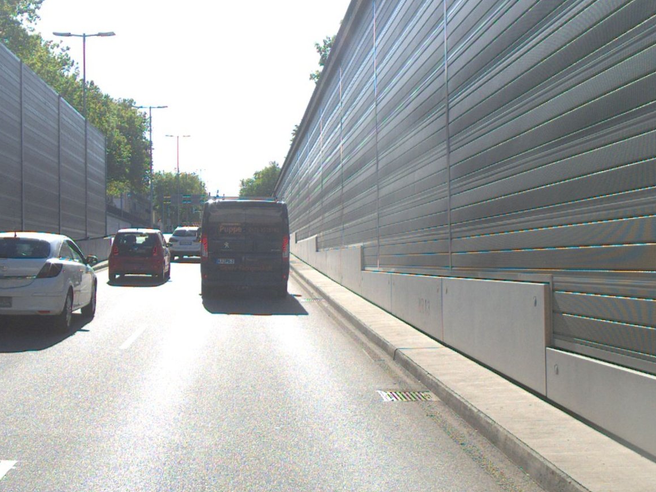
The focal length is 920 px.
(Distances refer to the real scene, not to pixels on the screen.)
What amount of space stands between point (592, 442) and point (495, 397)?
170 centimetres

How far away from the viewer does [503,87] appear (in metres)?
9.31

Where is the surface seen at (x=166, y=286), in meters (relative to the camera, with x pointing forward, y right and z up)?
(24.32, -4.30, -1.02)

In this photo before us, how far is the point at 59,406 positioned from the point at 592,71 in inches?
199

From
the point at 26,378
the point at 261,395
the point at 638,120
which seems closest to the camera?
the point at 638,120

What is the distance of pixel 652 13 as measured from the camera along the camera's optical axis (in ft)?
19.8

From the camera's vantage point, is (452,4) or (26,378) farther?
(452,4)

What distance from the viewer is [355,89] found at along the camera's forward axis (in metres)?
20.8

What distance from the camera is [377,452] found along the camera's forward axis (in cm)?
673

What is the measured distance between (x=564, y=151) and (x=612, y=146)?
0.95 m

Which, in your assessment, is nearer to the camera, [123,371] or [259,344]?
[123,371]

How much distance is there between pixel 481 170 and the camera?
1028cm

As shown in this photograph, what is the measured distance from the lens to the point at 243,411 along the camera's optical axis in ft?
26.0

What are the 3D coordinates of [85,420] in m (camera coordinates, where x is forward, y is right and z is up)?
(7.41, -1.98, -1.36)

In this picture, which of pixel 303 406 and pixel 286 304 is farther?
pixel 286 304

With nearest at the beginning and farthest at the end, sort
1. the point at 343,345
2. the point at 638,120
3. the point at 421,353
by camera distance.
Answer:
1. the point at 638,120
2. the point at 421,353
3. the point at 343,345

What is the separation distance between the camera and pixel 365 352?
1196cm

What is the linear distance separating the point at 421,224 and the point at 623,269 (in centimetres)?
715

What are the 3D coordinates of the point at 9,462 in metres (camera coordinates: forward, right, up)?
(6.06, -2.14, -1.38)

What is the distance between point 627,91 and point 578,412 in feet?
8.10

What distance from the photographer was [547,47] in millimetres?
8002

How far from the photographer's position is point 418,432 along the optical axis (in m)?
7.20

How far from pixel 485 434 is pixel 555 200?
6.52 ft
